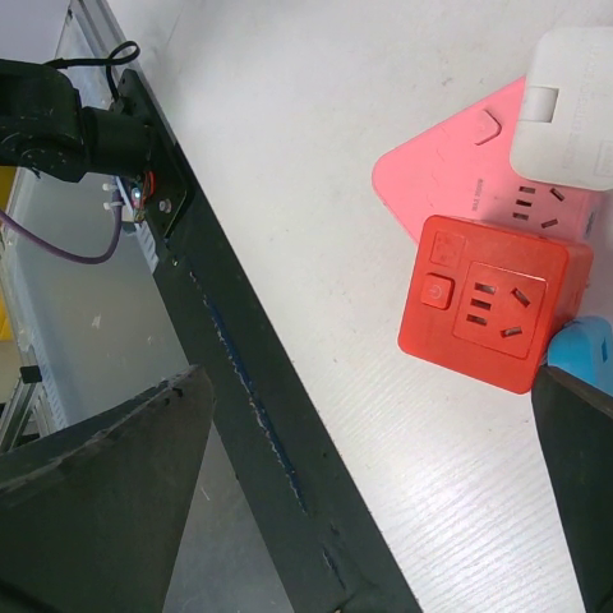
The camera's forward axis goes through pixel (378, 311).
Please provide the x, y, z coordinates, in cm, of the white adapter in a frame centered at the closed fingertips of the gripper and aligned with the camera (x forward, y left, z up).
(7.5, -9.1, 11.5)
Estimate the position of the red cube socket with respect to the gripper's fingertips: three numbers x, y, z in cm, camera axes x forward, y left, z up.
(6.0, -4.7, 3.0)
